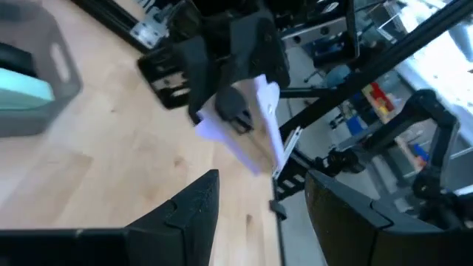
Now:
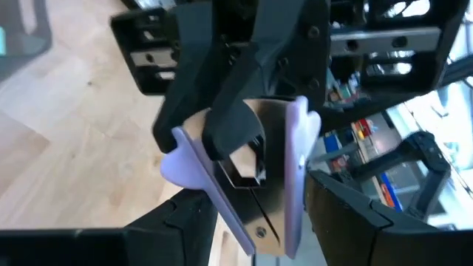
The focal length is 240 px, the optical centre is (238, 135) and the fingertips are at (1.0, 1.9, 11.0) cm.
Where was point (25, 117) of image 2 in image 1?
[73, 143]
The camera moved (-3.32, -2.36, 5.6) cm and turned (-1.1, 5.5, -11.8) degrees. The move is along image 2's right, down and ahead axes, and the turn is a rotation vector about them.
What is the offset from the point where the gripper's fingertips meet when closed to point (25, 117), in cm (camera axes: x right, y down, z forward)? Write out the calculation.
Same point in image 1: (73, 143)
Lens distortion: small
With the camera's turn undone = (73, 143) rotated by (1.1, -5.5, 11.8) degrees = (39, 100)
Shift in y = 100 − 117 = -17 px
Pixels from centre = 100 − 135 = -35 px
Depth = (focal length × move down − pixels from centre × move ahead) / shift = (240 × (-2.36) − (-35) × 5.6) / (-17) = (-566.4 − (-196)) / (-17) = -370.4 / (-17) = 21.8 cm
Right of the camera ≈ -19.6 cm
Down from the camera ≈ -1.7 cm
Offset = (right, down, depth) − fingertips = (-19.6, -1.7, 21.8) − (1.0, 1.9, 11.0) = (-20.6, -3.6, 10.8) cm
Between the fingers? no
